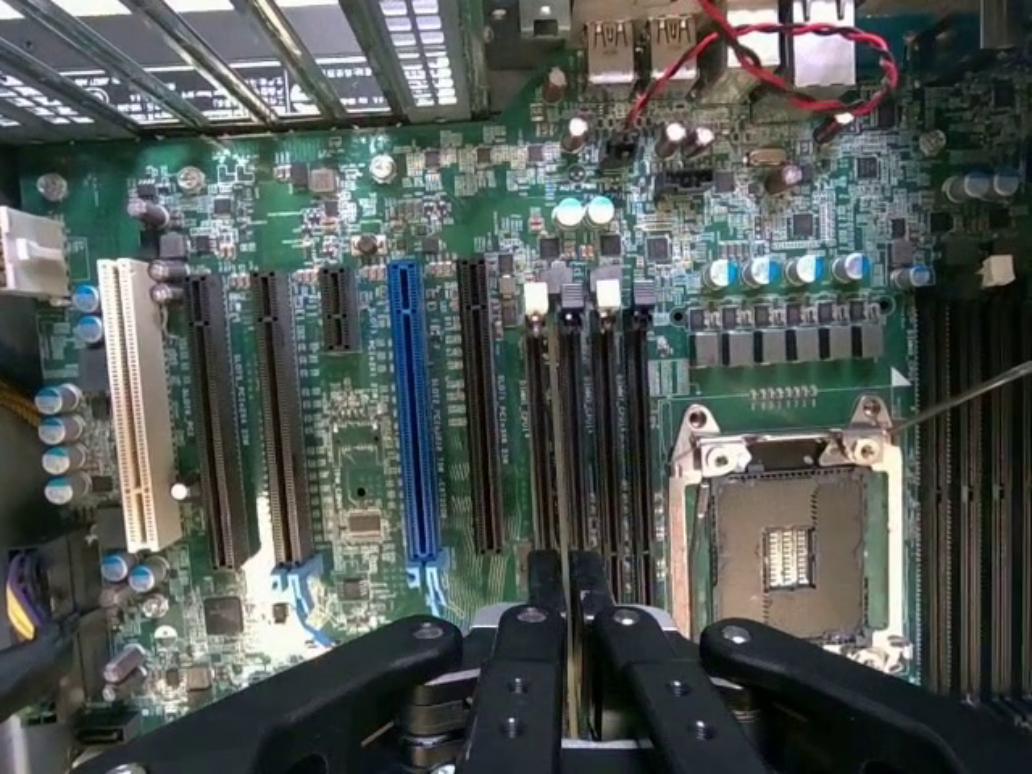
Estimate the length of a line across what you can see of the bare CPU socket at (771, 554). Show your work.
True size ≈ 4.8 cm
Opposite edges: (715, 554), (861, 554)
Apparent size = 861 − 715 = 146 px
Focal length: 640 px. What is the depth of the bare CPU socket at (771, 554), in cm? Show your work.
Distance = focal length × true size ÷ apparent size = 640 × 4.8 ÷ 146 = 21.0 cm
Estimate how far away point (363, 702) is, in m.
0.09
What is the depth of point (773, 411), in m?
0.20
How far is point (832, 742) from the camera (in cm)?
8.7
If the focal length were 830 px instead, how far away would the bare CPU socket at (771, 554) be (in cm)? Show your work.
Distance = focal length × true size ÷ apparent size = 830 × 4.8 ÷ 146 = 27.3 cm
